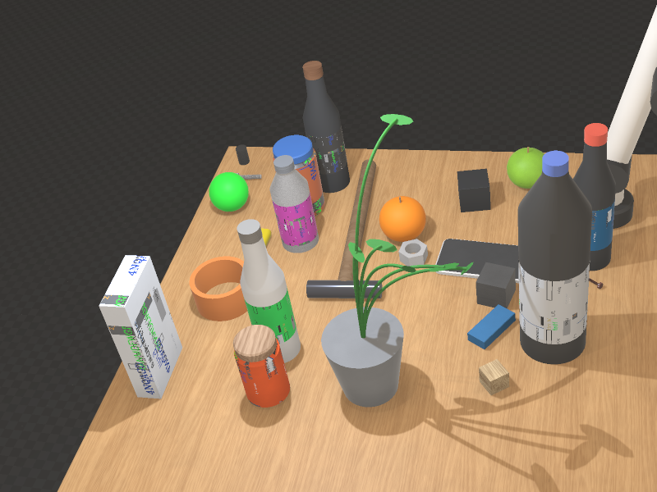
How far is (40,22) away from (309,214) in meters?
2.807

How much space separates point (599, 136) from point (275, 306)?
0.484 metres

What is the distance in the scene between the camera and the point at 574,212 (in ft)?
3.718

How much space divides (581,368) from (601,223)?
212mm

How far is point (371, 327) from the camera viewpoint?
4.114 ft

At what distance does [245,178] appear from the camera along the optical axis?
168.7cm

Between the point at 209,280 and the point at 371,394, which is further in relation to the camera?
the point at 209,280

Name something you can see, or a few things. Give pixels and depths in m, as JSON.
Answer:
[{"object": "block", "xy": [495, 285], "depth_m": 1.353}, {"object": "bottle", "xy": [266, 289], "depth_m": 1.268}]

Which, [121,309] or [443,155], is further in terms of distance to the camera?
[443,155]

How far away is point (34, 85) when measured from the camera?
3.530 m

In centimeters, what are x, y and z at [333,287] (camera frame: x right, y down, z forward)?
(0.8, 6.1, 142.5)

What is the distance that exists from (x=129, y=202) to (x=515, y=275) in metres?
1.766

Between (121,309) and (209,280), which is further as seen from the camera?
(209,280)

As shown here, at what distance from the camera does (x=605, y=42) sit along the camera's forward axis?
3.202 m

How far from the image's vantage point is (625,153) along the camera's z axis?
1.387m

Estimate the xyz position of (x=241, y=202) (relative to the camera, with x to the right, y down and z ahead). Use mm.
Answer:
(-146, -72, 1606)

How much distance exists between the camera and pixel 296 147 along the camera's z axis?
152.3cm

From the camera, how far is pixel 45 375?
2.417 metres
